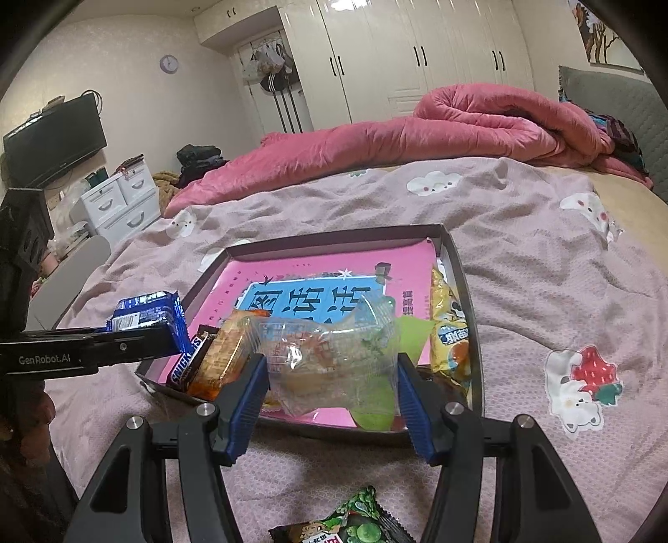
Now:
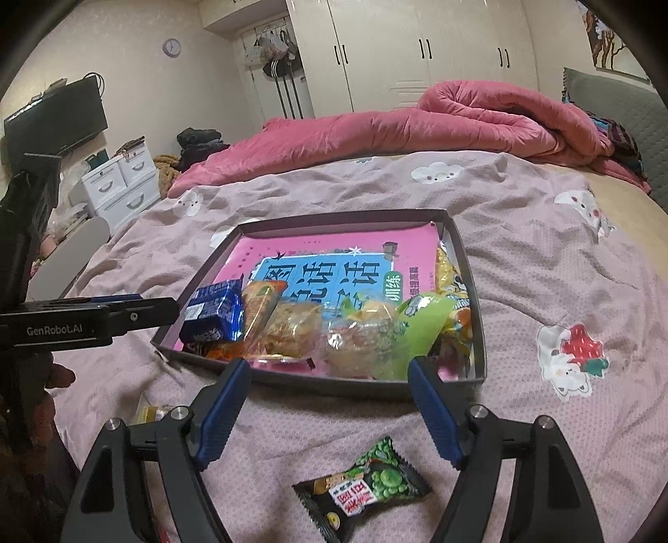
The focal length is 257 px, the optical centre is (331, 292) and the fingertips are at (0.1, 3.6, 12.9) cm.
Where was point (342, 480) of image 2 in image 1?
[318, 531]
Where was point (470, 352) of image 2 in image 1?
[468, 391]
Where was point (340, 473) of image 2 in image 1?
[318, 521]
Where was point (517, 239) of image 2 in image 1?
[521, 253]
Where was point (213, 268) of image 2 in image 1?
[200, 295]
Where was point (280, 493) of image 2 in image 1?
[259, 534]
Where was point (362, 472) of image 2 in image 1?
[339, 524]
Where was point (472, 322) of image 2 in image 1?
[470, 355]
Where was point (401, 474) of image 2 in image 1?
[381, 528]
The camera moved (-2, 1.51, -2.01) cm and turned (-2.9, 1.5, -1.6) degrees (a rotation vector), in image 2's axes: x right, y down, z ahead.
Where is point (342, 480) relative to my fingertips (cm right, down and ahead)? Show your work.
In image 1: (318, 531)
Lens distortion: too large to triangulate
Estimated depth ≈ 12.2 cm
Right of the camera ≈ 0.7 cm
Down from the camera ≈ 11.1 cm
From the fingertips = (right, down, depth) − fingertips = (0.7, 11.1, 12.2) − (0.1, 3.6, 12.9) = (0.6, 7.5, -0.7) cm
Between the fingers? no
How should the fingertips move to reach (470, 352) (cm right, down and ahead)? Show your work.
In image 1: (468, 391)
Lens distortion: too large to triangulate
Estimated depth ≈ 16.4 cm
Right of the camera ≈ 10.2 cm
Down from the camera ≈ 4.4 cm
From the fingertips = (right, down, depth) − fingertips = (10.2, 4.4, 16.4) − (0.1, 3.6, 12.9) = (10.1, 0.8, 3.5) cm
Between the fingers? no
